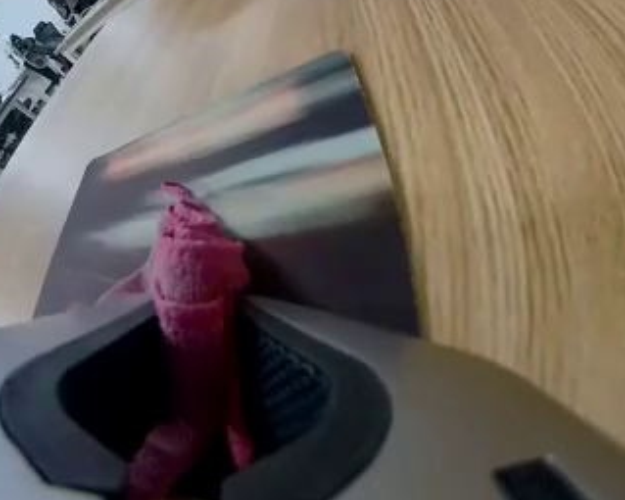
* **distance camera to point (x=151, y=324) (inches):** 3.3
* **point (x=61, y=261) distance to camera (inches):** 6.7
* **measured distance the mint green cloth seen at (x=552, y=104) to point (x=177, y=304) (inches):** no mint green cloth in this image
